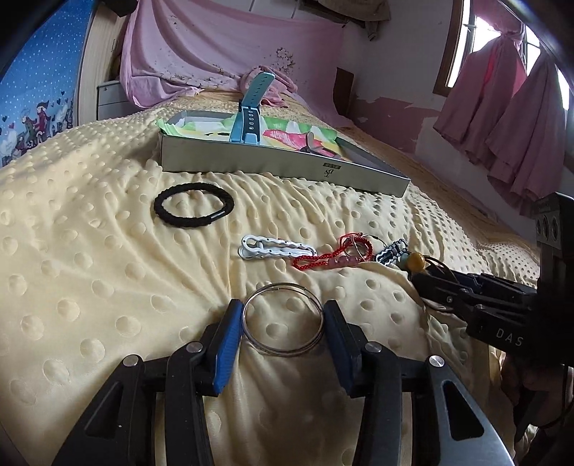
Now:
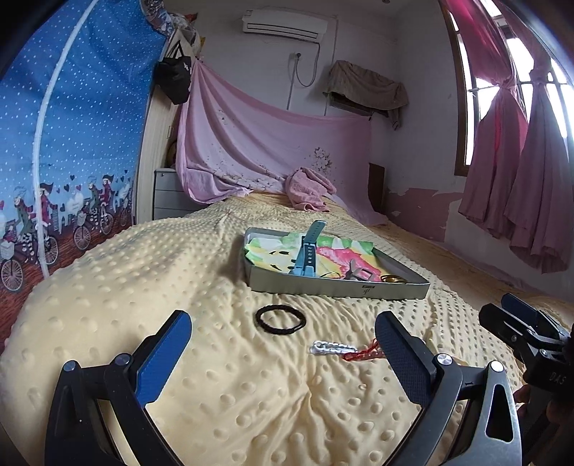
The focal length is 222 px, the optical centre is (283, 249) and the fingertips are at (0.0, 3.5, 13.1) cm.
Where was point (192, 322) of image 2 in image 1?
[58, 225]
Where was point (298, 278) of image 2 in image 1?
[231, 146]
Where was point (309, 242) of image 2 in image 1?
[249, 105]
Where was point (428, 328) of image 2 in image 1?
[411, 233]
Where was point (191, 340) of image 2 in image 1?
[45, 251]
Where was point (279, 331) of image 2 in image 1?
[186, 222]
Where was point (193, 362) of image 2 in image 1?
[41, 287]
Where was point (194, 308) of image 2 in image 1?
[72, 204]
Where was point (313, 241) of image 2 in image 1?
[255, 104]
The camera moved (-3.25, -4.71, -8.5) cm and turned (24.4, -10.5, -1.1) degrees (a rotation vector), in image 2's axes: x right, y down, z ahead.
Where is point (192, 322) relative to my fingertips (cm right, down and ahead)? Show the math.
Match in image 1: (58, 225)
Lens distortion: too large to triangulate
Depth by eye ≈ 18.7 cm
Right of the camera ≈ -8.6 cm
Down from the camera ≈ 6.8 cm
Offset = (right, down, depth) - fingertips = (-8.6, 6.8, 18.7) - (0.0, 3.5, 13.1) = (-8.6, 3.3, 5.6) cm
Between the fingers? no
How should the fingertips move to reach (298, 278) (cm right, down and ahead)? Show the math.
Match in image 1: (231, 146)
Lens distortion: too large to triangulate
Depth by eye ≈ 29.7 cm
Right of the camera = (x - centre x) × depth / focal length = (298 - 283) × 29.7 / 222 = 2.0 cm
Down from the camera = (y - centre y) × depth / focal length = (278 - 249) × 29.7 / 222 = 3.9 cm
Offset = (right, down, depth) - fingertips = (2.0, 3.9, 29.7) - (0.0, 3.5, 13.1) = (2.0, 0.4, 16.6) cm
Between the fingers? no
